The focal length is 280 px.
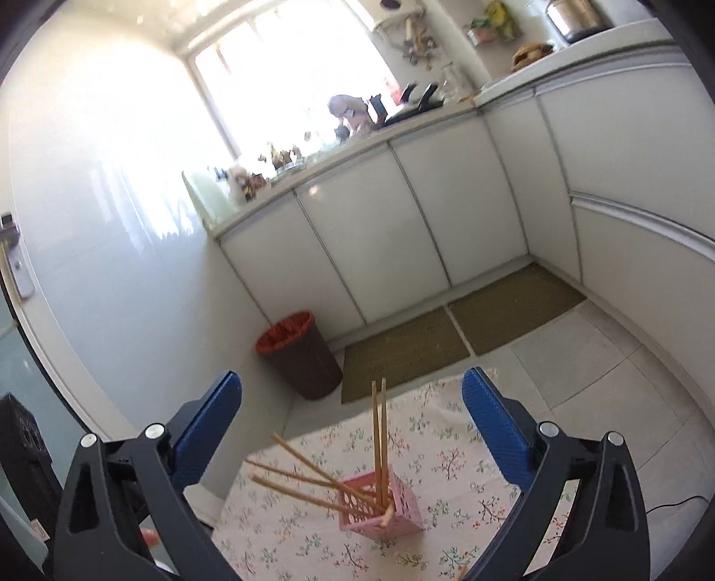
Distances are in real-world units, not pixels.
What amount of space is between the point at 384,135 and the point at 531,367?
2.995 ft

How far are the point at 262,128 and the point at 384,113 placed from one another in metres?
0.764

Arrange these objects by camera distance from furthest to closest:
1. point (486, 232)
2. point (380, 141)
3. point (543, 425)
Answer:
point (486, 232) → point (380, 141) → point (543, 425)

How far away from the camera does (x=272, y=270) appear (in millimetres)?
1118

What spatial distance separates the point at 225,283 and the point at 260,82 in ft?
4.476

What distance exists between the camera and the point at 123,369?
46.9cm

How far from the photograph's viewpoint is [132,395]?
18.14 inches

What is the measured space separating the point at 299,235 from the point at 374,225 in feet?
0.966

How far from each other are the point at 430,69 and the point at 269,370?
1.789 meters

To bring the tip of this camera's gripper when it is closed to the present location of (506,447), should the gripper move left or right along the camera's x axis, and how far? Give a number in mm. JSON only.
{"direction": "right", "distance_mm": 49}

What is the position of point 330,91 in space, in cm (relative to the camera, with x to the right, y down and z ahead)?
(-13.4, -123.8, 133.9)

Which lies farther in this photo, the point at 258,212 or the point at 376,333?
the point at 376,333

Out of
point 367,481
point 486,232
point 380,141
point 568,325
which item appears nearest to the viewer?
point 367,481

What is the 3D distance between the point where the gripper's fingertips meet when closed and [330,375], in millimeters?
961

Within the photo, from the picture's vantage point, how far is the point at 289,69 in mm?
1279

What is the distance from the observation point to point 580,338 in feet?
2.063

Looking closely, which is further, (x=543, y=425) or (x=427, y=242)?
(x=427, y=242)

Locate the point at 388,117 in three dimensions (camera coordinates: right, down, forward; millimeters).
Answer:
(159, -785, 1029)

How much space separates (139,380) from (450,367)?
3.029 ft

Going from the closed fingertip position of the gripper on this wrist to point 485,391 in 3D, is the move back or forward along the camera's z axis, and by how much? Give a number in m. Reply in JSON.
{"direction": "back", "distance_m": 0.039}

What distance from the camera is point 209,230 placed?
1029mm

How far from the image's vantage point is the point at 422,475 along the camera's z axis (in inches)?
13.53

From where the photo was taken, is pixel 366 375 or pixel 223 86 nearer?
pixel 366 375

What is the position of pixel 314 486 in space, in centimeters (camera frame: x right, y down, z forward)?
(-6.7, 33.8, 40.3)

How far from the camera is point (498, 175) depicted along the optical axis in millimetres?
909

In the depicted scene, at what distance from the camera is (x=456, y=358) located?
0.880 meters

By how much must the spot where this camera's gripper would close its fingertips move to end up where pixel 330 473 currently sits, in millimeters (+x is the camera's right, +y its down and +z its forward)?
(-41, 278, 283)
